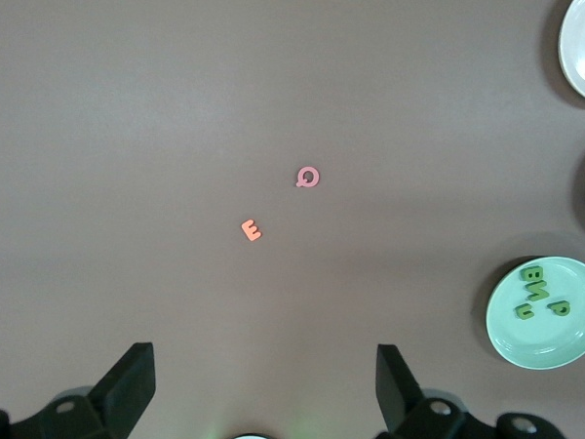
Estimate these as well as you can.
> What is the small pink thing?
It is a pink toy letter that looks like a Q.
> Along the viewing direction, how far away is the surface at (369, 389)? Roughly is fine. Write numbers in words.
Twenty-six inches.
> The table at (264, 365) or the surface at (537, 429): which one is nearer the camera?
The surface at (537, 429).
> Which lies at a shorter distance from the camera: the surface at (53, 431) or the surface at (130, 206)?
The surface at (53, 431).
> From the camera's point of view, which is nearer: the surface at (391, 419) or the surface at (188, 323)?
The surface at (391, 419).
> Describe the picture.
A plain grey surface holds a pink letter and an orange letter, with green letters on a mint-green plate at the right, part of a white dish at the top right corner, and black gripper parts along the bottom.
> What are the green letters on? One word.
Plate
